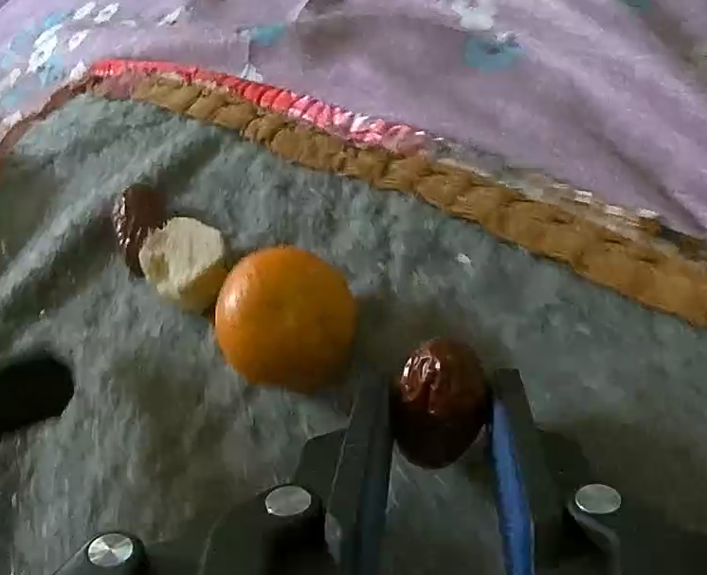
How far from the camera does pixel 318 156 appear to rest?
185mm

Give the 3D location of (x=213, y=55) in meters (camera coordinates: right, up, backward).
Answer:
(-0.063, 0.098, -0.233)

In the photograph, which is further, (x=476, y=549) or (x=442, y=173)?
(x=442, y=173)

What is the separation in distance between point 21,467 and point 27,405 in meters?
0.062

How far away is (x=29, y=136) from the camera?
245mm

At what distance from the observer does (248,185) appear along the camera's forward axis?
0.188m

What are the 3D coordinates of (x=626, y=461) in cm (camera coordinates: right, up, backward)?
(6.1, -4.1, -11.9)

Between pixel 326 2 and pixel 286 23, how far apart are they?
23mm

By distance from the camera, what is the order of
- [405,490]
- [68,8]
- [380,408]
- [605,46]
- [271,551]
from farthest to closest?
[68,8]
[605,46]
[405,490]
[380,408]
[271,551]

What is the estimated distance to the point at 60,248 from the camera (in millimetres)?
193

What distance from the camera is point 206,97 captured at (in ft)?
0.704

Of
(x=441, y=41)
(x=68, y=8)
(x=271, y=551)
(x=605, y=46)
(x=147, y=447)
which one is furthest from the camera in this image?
(x=68, y=8)

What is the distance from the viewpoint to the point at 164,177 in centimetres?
19.7

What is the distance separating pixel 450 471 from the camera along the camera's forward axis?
0.130 metres

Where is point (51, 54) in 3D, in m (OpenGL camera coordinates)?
(-0.188, 0.135, -0.301)

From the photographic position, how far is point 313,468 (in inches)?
3.73

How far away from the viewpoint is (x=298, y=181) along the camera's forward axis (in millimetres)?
183

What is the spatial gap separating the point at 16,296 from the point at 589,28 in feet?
0.748

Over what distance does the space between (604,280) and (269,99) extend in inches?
5.27

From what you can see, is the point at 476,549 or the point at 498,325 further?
the point at 498,325

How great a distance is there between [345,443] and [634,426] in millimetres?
71

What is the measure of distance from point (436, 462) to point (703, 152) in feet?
0.412

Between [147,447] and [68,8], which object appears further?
[68,8]
